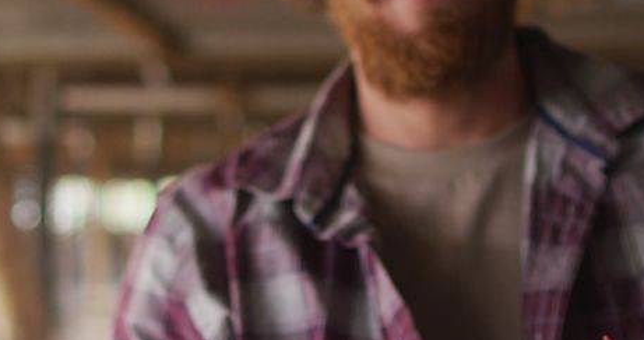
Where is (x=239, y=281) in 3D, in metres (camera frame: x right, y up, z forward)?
(-0.11, -0.16, 1.42)

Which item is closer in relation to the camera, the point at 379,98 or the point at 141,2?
the point at 379,98

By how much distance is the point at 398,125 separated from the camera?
1.50 metres

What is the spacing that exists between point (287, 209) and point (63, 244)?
13750 millimetres

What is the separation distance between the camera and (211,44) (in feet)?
20.5

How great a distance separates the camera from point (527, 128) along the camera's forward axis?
4.83 feet

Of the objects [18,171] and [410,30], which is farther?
[18,171]

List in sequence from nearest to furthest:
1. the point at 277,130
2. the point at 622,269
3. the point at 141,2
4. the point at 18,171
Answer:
the point at 622,269 → the point at 277,130 → the point at 141,2 → the point at 18,171

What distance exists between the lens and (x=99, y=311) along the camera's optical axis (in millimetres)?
12609

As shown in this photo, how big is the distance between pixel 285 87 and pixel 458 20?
4867 millimetres

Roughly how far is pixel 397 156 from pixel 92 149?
9690 mm

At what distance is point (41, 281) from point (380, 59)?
407 cm

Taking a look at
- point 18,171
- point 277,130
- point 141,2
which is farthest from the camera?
point 18,171

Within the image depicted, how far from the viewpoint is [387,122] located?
4.97ft

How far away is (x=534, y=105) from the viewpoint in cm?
149

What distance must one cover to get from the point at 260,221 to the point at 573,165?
1.49ft

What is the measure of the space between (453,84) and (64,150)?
1016 centimetres

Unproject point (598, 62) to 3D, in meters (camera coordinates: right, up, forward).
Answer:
(0.42, 0.16, 1.47)

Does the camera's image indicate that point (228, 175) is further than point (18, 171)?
No

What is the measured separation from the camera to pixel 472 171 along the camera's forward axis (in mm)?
1438

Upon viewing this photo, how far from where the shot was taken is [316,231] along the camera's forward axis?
4.58 ft

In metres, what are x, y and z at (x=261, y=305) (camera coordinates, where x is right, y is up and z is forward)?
(-0.08, -0.19, 1.41)

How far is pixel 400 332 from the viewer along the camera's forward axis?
1.30 metres
